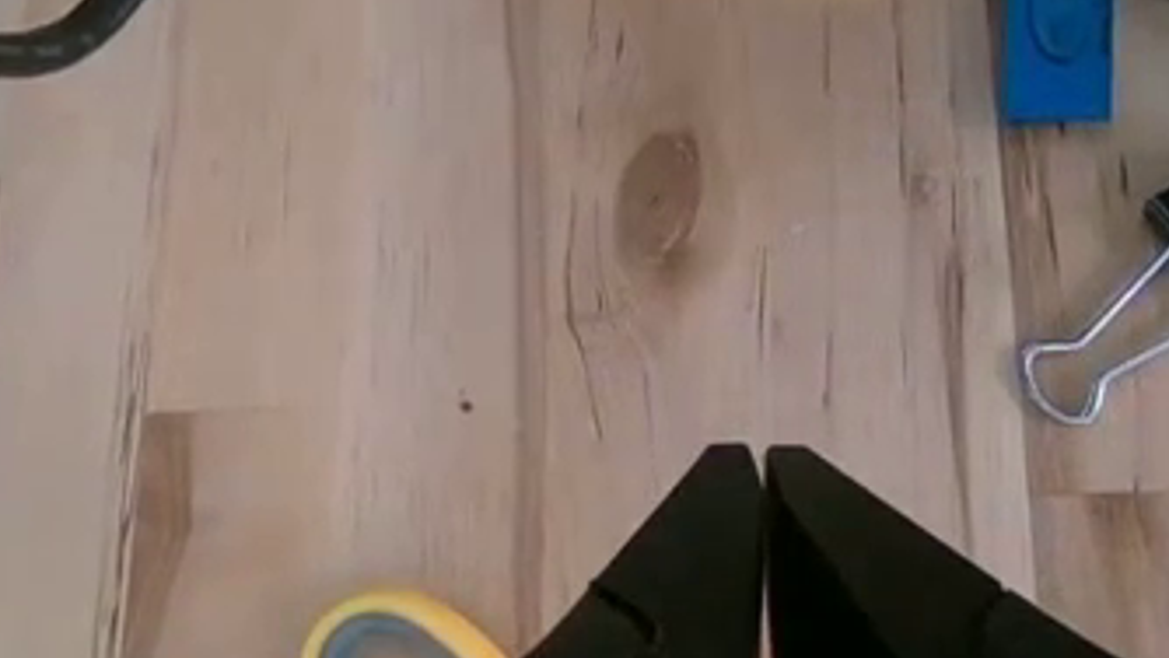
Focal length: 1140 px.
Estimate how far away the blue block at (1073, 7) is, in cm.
20.1
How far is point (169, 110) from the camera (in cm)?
25.3
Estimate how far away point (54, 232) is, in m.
0.251
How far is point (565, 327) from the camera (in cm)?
22.1
